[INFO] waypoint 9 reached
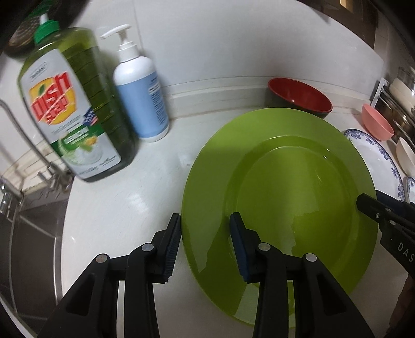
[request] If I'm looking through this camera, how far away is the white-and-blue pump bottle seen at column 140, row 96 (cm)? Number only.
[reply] 17.3
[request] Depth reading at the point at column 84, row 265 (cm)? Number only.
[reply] 13.4
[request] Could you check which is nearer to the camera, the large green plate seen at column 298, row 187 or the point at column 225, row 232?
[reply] point at column 225, row 232
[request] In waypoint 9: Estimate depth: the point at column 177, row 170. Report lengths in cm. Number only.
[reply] 20.8
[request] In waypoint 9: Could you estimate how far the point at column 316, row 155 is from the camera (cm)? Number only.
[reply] 14.6
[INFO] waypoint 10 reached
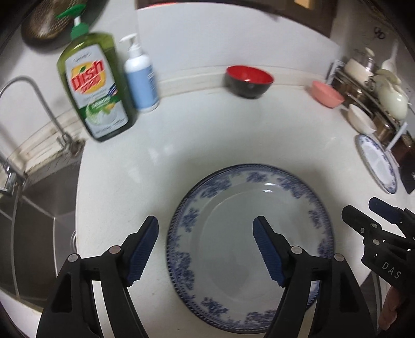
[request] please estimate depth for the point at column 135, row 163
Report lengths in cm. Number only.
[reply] 25.2
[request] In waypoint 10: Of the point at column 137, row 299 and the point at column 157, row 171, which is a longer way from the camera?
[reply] point at column 157, row 171
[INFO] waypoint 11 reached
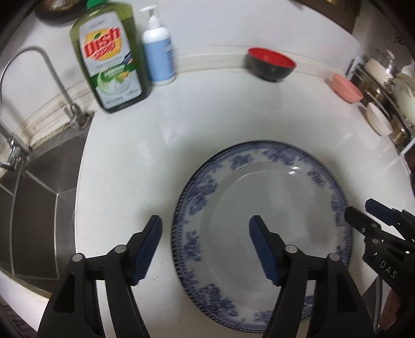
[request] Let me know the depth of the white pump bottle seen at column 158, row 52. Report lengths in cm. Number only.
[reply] 22.3
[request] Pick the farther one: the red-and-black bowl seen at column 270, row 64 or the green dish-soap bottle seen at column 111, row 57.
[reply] red-and-black bowl
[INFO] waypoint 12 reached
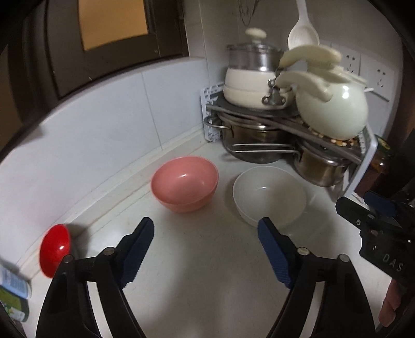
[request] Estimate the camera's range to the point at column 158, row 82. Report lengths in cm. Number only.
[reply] 28.7
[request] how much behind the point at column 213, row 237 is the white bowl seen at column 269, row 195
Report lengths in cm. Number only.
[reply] 4.0
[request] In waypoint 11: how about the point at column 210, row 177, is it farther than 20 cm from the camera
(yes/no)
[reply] No
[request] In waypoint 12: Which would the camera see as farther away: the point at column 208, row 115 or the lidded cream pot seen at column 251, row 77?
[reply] point at column 208, row 115
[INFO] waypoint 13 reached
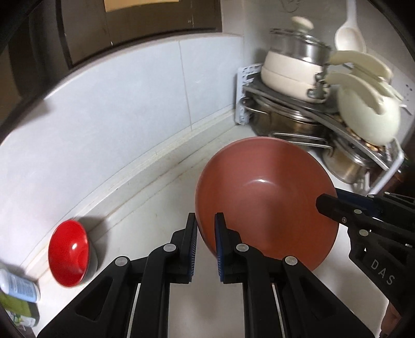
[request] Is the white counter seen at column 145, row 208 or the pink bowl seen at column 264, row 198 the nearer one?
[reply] pink bowl
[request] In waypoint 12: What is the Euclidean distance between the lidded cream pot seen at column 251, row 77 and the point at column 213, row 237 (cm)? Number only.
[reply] 31.1
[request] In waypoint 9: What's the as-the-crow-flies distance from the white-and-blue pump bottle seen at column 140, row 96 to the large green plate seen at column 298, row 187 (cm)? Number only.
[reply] 21.0
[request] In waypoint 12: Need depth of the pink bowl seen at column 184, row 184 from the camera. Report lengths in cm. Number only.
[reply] 33.5
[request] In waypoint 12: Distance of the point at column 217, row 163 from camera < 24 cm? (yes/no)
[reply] No
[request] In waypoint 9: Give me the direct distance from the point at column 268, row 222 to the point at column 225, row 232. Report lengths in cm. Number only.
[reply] 4.1
